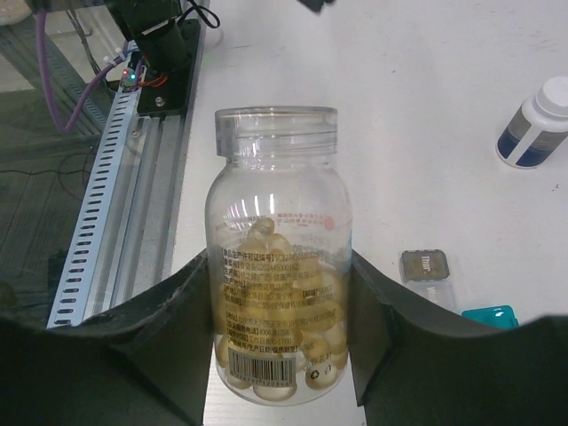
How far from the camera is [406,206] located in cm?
36.6

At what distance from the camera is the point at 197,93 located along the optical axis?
480 mm

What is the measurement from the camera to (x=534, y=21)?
1.559 ft

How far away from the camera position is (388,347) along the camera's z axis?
8.2 cm

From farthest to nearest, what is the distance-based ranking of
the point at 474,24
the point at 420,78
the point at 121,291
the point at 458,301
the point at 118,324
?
the point at 474,24 → the point at 420,78 → the point at 121,291 → the point at 458,301 → the point at 118,324

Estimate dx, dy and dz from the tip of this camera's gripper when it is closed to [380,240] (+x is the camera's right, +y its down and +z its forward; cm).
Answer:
(9.8, 0.7, 20.3)

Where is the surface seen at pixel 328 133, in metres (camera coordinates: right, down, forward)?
(0.014, -0.026, 0.110)

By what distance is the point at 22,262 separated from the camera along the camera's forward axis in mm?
919

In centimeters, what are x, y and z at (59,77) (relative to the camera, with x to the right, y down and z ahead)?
(-58.5, -35.8, 88.7)

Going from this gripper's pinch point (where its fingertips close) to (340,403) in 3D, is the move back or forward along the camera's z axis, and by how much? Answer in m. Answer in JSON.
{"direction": "forward", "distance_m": 0.140}

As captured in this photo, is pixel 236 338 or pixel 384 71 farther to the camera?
pixel 384 71

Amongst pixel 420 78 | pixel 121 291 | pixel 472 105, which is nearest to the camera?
pixel 121 291

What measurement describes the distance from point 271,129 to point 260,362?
0.236 ft

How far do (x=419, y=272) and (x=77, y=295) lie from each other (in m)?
0.347

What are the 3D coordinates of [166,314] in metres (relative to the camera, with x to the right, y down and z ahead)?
(-0.028, 0.023, 0.081)

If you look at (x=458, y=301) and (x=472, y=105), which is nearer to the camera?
(x=458, y=301)

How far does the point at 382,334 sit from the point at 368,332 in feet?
0.048

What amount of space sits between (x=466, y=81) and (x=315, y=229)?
17.17 inches

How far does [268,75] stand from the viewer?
1.580 ft

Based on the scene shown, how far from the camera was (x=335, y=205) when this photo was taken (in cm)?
11.0

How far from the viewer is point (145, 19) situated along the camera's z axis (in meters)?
0.410

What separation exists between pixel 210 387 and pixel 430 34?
20.66 inches

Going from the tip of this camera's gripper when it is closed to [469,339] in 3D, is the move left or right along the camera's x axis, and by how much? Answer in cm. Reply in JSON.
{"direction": "right", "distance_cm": 2.6}

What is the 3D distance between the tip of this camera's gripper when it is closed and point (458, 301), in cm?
24.0

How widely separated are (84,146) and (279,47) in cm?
80.5

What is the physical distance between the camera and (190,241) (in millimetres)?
375
